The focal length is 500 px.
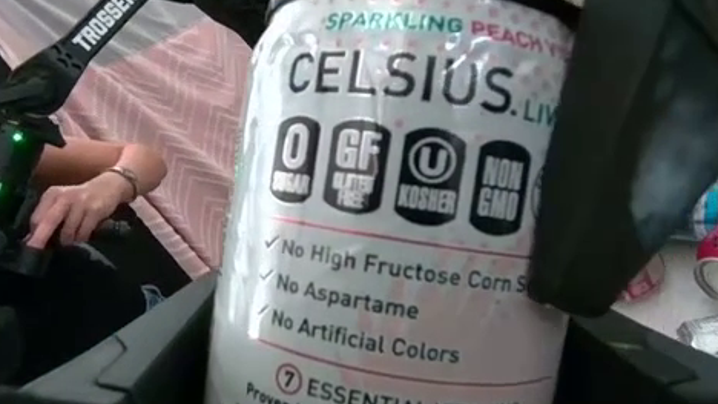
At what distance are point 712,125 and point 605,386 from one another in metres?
0.037

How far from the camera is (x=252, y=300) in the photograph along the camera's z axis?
68 millimetres

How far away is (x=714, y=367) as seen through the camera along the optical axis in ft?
0.213

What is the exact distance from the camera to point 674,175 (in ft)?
0.218

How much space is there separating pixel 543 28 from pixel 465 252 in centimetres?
3.1

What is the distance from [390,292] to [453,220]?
1.2 cm

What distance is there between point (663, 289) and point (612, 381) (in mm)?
400

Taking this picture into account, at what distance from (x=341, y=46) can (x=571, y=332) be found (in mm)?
54

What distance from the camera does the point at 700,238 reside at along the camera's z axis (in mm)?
388

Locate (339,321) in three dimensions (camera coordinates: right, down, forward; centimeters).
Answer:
(-0.3, 1.5, 6.3)

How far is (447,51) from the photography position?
0.210 ft

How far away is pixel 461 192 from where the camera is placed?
2.51 inches

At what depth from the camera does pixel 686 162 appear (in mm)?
67

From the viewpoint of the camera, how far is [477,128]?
0.064 m

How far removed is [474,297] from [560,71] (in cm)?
3.2

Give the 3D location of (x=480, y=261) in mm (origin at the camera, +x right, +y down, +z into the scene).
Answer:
(15, 8, 64)

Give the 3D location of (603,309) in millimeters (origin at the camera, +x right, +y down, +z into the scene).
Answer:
(32, 14, 69)

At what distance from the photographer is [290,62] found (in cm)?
7.0
